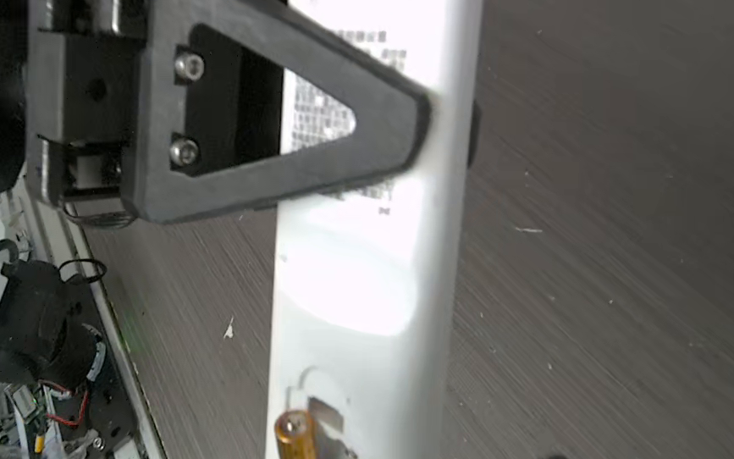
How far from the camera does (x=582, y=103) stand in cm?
59.4

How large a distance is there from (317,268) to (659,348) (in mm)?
410

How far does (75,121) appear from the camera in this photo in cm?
13.5

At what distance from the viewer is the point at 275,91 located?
0.15m

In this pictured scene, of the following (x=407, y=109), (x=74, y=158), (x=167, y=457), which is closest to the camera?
(x=407, y=109)

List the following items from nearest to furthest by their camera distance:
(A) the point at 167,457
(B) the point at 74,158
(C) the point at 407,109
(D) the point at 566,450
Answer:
1. (C) the point at 407,109
2. (B) the point at 74,158
3. (D) the point at 566,450
4. (A) the point at 167,457

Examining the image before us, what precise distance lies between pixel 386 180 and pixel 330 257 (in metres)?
0.03

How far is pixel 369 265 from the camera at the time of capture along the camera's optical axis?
135 mm

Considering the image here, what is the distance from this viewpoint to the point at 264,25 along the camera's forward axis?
12.7 centimetres

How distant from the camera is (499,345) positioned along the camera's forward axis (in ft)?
1.65

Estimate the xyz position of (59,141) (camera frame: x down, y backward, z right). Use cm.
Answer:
(-2.1, -13.5, -8.0)

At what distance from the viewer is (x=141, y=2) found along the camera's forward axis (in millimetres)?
134

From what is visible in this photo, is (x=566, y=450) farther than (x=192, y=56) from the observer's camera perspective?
Yes

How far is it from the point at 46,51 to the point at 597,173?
0.51 meters

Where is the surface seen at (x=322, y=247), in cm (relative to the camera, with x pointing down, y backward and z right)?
(0.4, -14.3, -1.2)

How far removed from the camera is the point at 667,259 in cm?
50.8

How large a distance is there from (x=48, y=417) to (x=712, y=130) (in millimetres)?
659

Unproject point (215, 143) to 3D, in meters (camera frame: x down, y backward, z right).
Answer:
(-0.022, -0.147, -0.042)

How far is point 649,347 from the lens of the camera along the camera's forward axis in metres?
0.48

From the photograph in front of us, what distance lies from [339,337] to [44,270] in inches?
17.01

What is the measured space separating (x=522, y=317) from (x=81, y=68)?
437 mm

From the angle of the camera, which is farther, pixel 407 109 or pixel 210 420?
pixel 210 420
